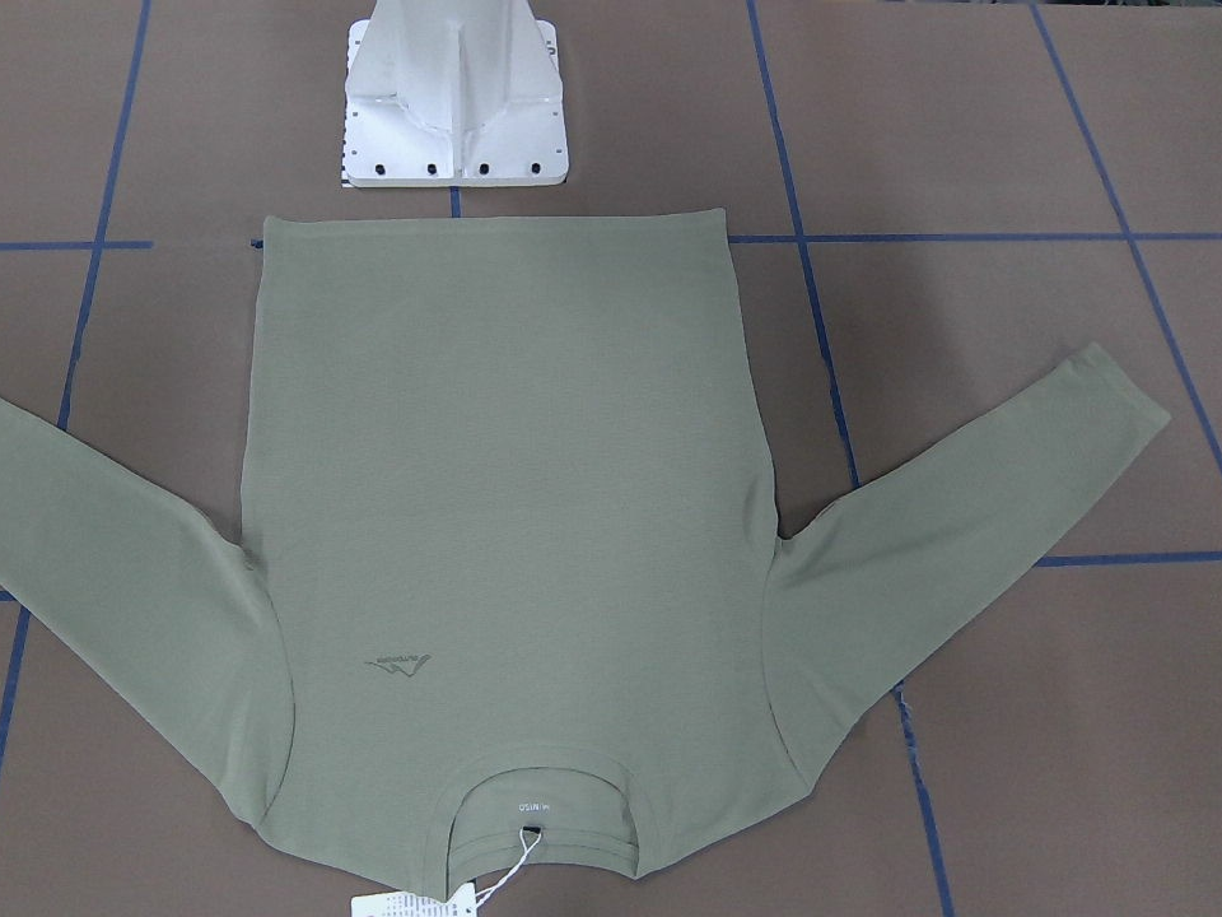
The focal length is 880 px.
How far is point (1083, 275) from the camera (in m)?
1.02
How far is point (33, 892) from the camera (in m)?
0.71
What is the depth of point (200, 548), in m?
0.83
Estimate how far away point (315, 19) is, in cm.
113.2
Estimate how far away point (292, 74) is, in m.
1.09
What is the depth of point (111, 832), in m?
0.73
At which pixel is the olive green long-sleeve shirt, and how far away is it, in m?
(509, 512), 0.860 m
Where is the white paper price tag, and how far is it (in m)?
(462, 902), 0.716 m
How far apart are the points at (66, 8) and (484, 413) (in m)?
0.79
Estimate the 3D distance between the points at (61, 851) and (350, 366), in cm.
50.8
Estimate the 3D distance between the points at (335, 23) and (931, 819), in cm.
111.8
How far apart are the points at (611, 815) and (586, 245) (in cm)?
60.6
